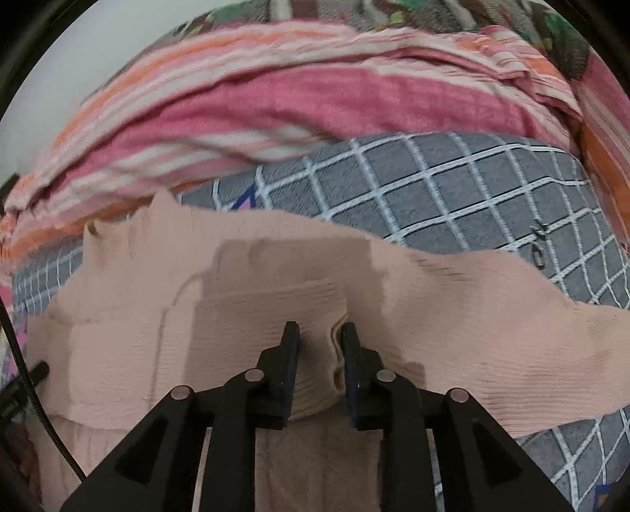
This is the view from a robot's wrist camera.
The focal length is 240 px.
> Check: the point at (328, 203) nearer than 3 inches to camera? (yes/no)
no
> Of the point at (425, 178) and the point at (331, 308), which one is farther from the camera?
the point at (425, 178)
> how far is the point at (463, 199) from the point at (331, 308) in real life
5.0 inches
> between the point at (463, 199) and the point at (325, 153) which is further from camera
the point at (325, 153)
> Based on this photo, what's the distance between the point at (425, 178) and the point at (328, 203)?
3.0 inches
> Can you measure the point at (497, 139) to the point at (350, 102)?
5.3 inches
